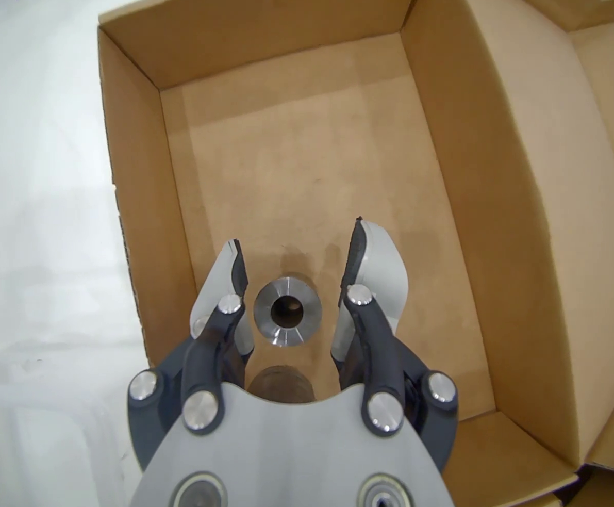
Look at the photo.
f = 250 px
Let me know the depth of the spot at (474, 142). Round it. It's roughly 14 cm from the lens.
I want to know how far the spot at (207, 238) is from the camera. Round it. I'd say 18 cm.
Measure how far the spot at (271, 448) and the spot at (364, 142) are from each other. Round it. 18 cm or so.
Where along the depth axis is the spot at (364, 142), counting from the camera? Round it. It's 18 cm away.
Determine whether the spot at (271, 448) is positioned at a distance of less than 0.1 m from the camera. Yep
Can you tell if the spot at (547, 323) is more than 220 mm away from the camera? Nope
